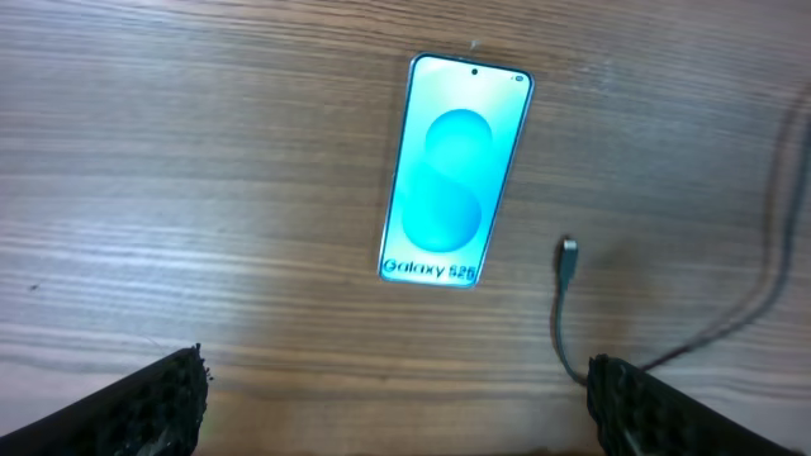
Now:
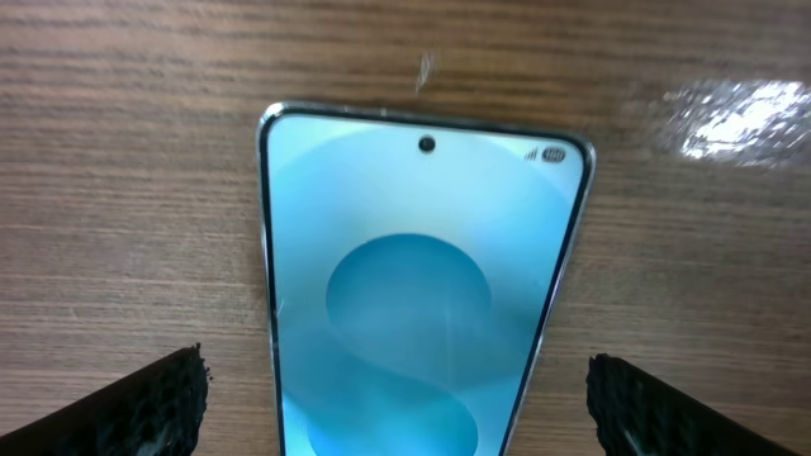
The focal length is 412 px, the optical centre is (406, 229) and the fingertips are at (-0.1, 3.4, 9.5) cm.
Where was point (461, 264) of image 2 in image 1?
[481, 124]
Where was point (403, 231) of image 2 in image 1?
[462, 107]
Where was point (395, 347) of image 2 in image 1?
[449, 168]
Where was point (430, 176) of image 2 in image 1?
[474, 85]
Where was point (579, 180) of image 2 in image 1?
[527, 90]
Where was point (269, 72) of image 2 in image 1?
[414, 40]
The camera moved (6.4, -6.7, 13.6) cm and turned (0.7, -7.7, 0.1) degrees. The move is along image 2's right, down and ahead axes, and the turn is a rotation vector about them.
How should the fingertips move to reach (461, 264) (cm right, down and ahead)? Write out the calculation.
Same point in image 1: (481, 124)
Lens distortion: small
With the camera's turn undone = (481, 124) rotated by (-0.7, 7.7, -0.1) degrees = (539, 126)
Parallax in y = 126 - 264 = -138 px
Pixels from centre = 126 - 229 = -103 px
Depth = (focal length × move down - pixels from centre × move ahead) / parallax = (412 × (-6.7) - (-103) × 13.6) / (-138) = (-2760.4 - (-1400.8)) / (-138) = -1359.6 / (-138) = 9.9 cm
Right of the camera = (x - centre x) × depth / focal length = (461 - 406) × 9.9 / 412 = 1.3 cm
Down from the camera = (y - centre y) × depth / focal length = (264 - 229) × 9.9 / 412 = 0.8 cm
From the fingertips = (right, down, depth) - fingertips = (1.3, 0.8, 9.9) - (-0.1, 3.4, 9.5) = (1.4, -2.6, 0.4) cm
Is that point where the fingertips would close? no
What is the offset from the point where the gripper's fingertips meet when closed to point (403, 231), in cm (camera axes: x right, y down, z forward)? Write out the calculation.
Same point in image 1: (462, 107)
Lens distortion: small
With the camera's turn undone = (462, 107) rotated by (-0.7, 7.7, -0.1) degrees = (519, 109)
Parallax in y = 109 - 231 = -122 px
Pixels from centre = 109 - 229 = -120 px
Depth = (focal length × move down - pixels from centre × move ahead) / parallax = (412 × (-6.7) - (-120) × 13.6) / (-122) = (-2760.4 - (-1632)) / (-122) = -1128.4 / (-122) = 9.2 cm
Right of the camera = (x - centre x) × depth / focal length = (403 - 406) × 9.2 / 412 = -0.1 cm
Down from the camera = (y - centre y) × depth / focal length = (231 - 229) × 9.2 / 412 = 0.0 cm
From the fingertips = (right, down, depth) - fingertips = (-0.1, 0.0, 9.2) - (-0.1, 3.4, 9.5) = (0.0, -3.4, -0.3) cm
Is that point where the fingertips would close? no
